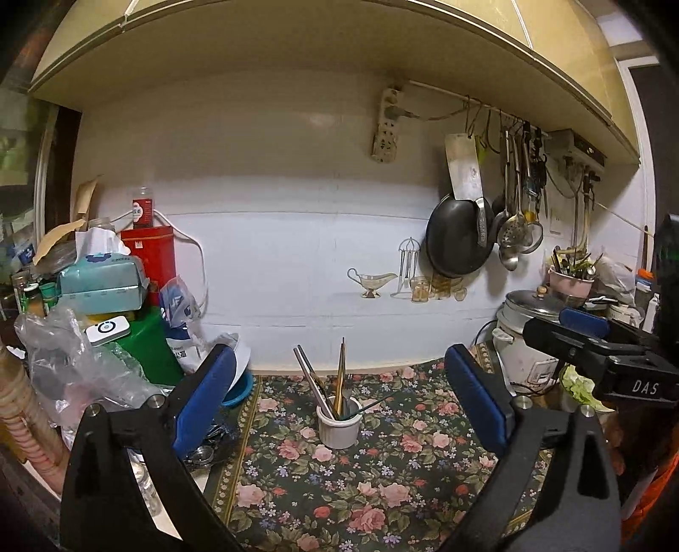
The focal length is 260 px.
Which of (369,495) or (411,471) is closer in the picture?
(369,495)

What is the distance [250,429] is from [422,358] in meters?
0.537

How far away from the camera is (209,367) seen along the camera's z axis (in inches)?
3.53

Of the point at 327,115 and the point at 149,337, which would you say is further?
the point at 327,115

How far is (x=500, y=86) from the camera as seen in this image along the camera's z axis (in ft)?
1.360

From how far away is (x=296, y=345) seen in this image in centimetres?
68.0

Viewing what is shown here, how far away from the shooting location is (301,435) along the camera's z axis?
491 mm

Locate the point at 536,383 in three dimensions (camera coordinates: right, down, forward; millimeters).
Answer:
(567, 317, 544)

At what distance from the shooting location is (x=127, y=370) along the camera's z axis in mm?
273

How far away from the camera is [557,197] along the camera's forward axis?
27.59 inches

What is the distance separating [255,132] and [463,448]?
87.1 cm

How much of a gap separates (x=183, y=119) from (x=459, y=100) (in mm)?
752

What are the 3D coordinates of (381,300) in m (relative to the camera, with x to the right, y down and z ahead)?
(0.111, 0.071, 0.685)

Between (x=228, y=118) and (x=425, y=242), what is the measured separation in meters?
0.586

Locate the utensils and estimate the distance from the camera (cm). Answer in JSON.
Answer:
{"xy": [340, 382], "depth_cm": 51.8}

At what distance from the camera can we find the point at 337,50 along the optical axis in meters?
0.413

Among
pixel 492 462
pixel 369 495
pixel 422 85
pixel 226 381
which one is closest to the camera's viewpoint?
pixel 226 381

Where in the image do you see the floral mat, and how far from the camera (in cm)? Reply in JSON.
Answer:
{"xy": [382, 488], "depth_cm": 35.4}

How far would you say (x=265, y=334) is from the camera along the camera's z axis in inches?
26.04
